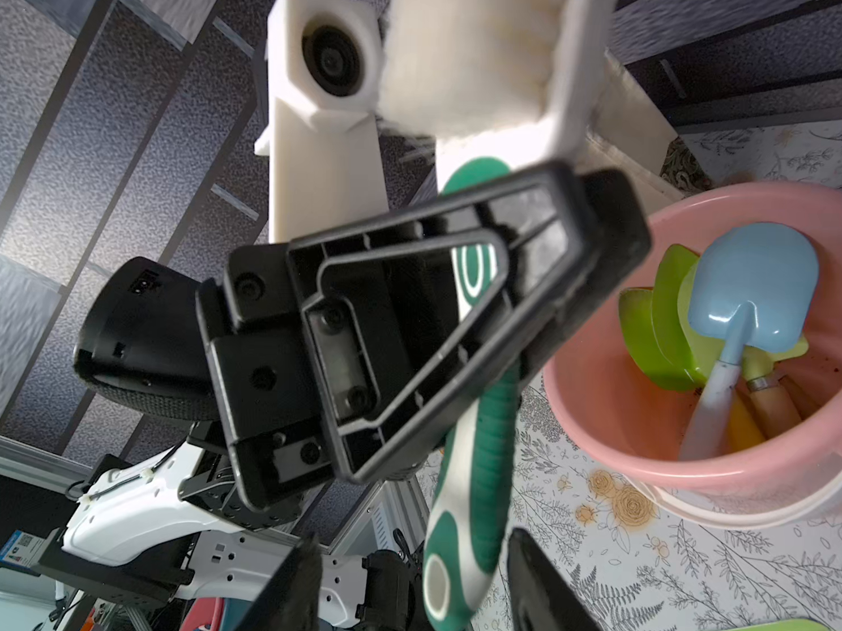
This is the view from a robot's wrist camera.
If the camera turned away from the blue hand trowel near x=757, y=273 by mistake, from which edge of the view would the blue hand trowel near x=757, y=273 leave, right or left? right
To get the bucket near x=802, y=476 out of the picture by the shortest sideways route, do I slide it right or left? right
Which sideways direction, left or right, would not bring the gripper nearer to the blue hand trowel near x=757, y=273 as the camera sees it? left
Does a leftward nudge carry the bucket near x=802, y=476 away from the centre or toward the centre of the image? toward the centre
